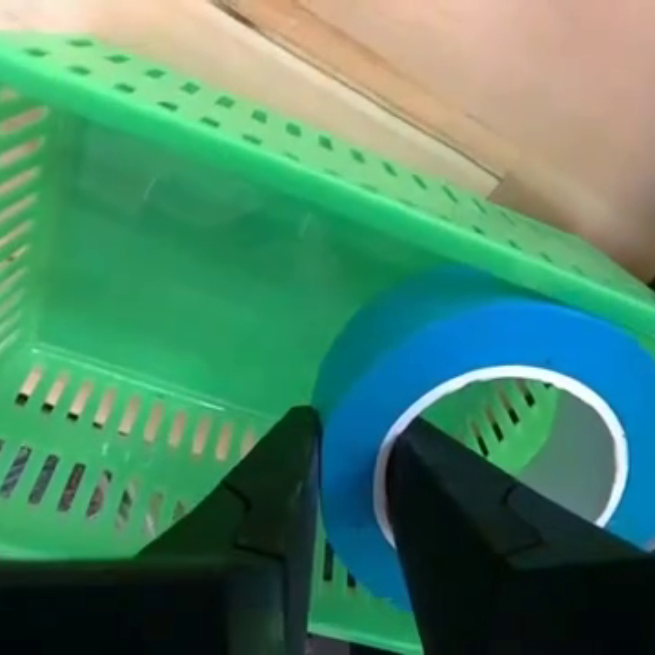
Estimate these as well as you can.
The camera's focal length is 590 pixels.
Prompt: To get the green basket located at column 113, row 244 out of the picture by the longest sideways route, do I slide it left or right?
Response: Right.

Prompt: Facing the lens head-on, would the blue tape roll located at column 457, row 324 be off to your right or left?
Response: Left.

Prompt: The blue tape roll located at column 457, row 324 sits toward which compass direction, west or east, if this photo was taken with the camera level and looking north?
Response: East.

